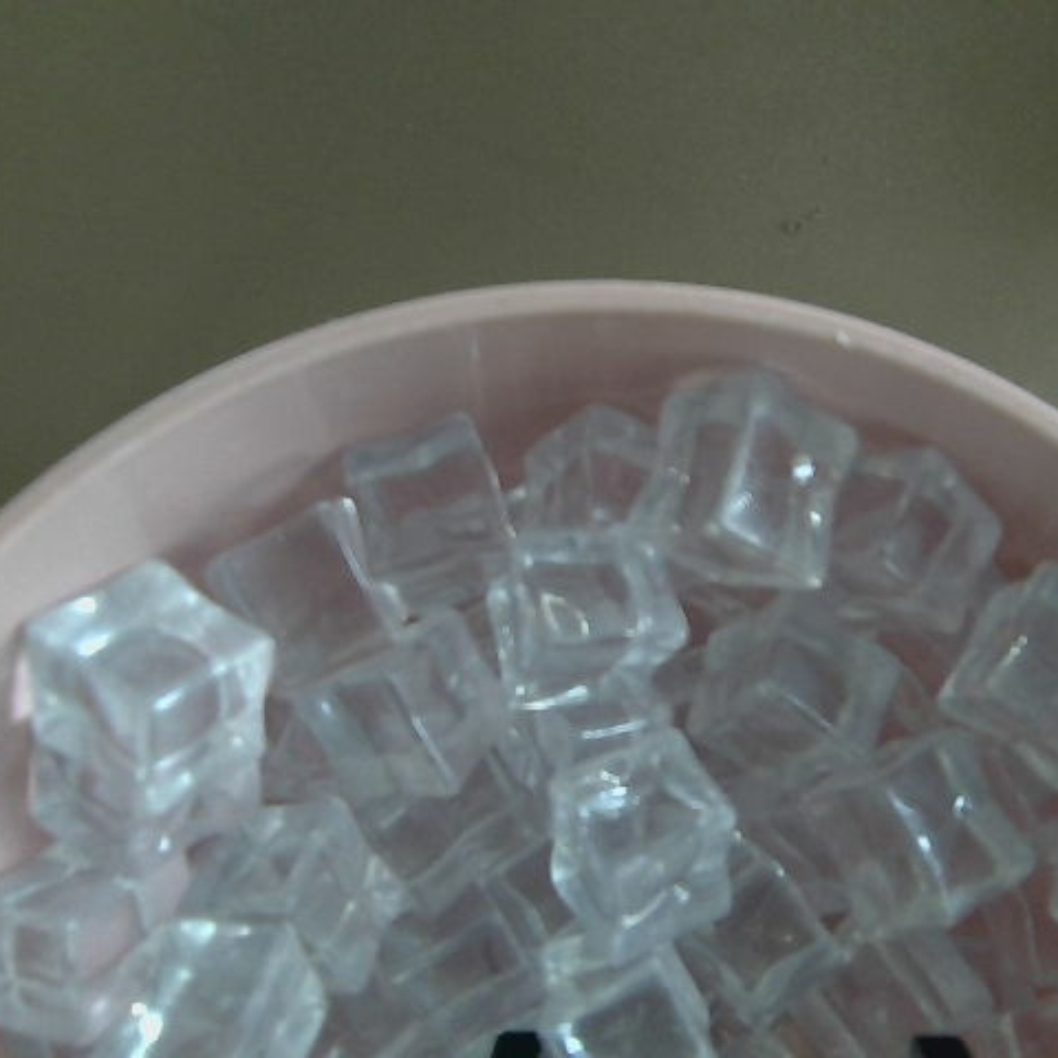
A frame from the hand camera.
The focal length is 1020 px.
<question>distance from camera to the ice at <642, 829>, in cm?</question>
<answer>It's about 15.8 cm away.</answer>
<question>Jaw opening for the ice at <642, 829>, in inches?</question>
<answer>1.2 in or so.</answer>
